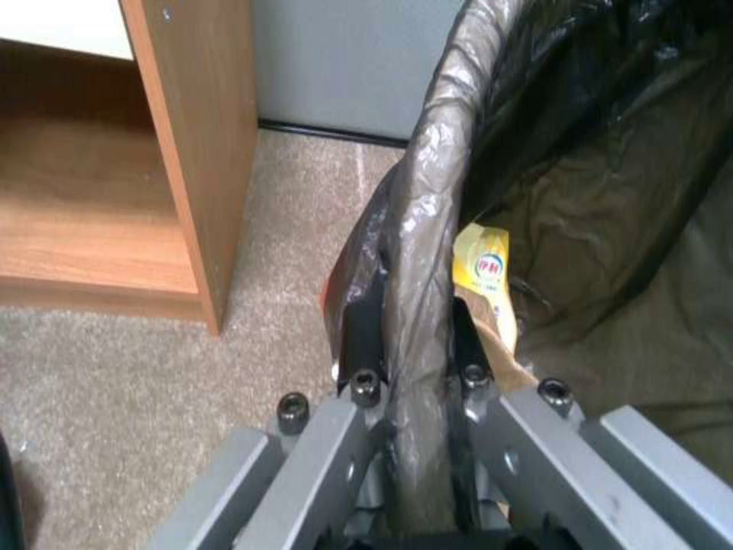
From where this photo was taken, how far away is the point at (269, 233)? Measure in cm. Close to 49.2cm.
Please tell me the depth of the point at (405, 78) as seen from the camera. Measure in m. That's 0.537m.
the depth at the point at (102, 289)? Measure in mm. 363mm from the camera.
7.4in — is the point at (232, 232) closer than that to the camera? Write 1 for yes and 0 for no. 0
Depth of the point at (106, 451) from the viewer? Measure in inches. Somewhere near 13.6in.
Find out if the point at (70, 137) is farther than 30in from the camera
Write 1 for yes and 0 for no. 0
